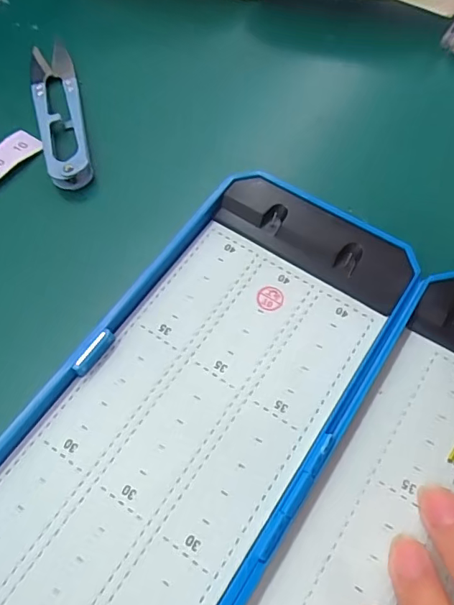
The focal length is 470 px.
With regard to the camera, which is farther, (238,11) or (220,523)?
(238,11)

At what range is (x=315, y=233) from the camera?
18.9cm

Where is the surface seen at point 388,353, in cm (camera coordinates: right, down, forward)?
(5.8, 1.8, 17.0)

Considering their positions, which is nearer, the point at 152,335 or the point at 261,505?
the point at 261,505

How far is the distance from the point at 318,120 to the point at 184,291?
18.4 cm

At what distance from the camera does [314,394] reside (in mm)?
165

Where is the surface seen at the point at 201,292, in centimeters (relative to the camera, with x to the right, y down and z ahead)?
(-1.0, -0.4, 18.4)

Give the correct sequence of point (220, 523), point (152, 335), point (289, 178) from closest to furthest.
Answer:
point (220, 523) → point (152, 335) → point (289, 178)

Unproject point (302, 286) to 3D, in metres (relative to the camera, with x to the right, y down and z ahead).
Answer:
(0.029, -0.006, 0.184)

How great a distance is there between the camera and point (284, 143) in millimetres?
323

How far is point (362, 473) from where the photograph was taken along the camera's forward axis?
0.501 ft

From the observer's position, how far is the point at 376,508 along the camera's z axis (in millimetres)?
148

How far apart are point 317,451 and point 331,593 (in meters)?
0.040

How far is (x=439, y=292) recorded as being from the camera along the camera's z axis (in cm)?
17.5

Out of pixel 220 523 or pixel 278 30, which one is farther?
pixel 278 30

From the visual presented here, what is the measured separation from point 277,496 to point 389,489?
36 millimetres

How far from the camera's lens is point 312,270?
7.33 inches

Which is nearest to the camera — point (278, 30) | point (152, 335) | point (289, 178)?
point (152, 335)

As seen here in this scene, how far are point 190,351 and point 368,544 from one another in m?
0.085

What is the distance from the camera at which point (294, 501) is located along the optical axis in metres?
0.143

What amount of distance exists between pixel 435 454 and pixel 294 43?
0.800 feet

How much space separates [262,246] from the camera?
0.192 metres

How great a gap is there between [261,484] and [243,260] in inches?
3.34
